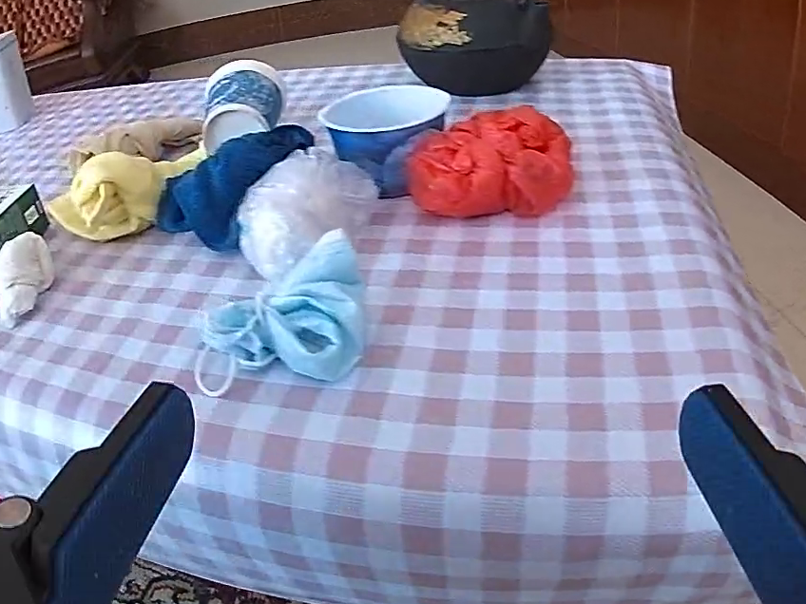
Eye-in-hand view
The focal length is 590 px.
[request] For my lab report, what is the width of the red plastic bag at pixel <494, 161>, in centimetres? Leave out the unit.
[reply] 5.9
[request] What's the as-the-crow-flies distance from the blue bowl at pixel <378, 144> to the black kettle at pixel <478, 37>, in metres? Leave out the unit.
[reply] 0.180
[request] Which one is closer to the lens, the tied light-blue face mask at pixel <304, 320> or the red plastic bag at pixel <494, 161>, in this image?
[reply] tied light-blue face mask
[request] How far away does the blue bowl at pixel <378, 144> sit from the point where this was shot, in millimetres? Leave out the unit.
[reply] 350
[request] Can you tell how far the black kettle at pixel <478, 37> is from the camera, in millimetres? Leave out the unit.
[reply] 476
